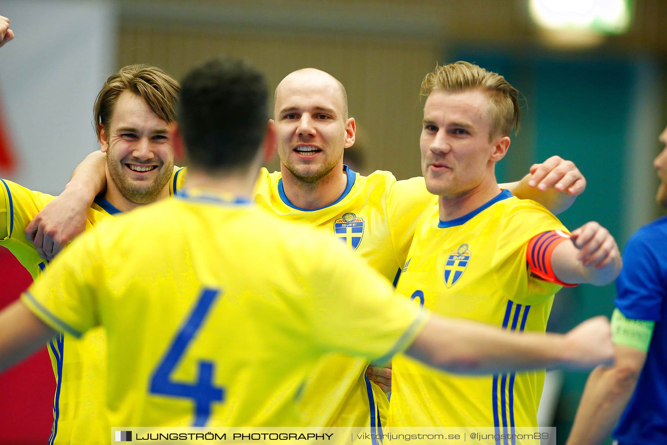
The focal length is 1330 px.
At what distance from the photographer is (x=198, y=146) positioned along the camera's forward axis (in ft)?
13.8

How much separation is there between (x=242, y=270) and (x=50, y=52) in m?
11.6

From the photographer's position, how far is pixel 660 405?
6.57 meters

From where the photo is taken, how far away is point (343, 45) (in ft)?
75.7

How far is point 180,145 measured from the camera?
436cm

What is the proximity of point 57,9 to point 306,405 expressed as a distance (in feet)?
31.8

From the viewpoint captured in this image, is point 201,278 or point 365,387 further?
point 365,387

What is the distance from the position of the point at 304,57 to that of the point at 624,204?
25.3 feet

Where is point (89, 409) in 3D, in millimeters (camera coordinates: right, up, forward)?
(-1171, -894, 6355)

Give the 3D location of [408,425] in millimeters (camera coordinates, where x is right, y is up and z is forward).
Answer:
(340, -915, 5984)

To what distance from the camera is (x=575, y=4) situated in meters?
23.3

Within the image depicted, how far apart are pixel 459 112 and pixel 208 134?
237cm

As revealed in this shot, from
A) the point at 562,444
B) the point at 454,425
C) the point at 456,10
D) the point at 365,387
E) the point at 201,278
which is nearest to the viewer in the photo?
the point at 201,278

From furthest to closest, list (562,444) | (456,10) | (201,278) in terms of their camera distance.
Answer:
(456,10) > (562,444) > (201,278)

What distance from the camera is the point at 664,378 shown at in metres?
6.64

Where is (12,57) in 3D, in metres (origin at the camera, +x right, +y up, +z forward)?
(-3.61, 1.86, 14.94)

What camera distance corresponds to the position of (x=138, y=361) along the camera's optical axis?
411cm

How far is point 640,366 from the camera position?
260 inches

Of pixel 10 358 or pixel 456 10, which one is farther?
pixel 456 10

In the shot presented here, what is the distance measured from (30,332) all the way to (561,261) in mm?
2088

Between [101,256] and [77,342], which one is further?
[77,342]

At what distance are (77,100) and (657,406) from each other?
10.1 m

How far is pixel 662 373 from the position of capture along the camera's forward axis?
6664 millimetres
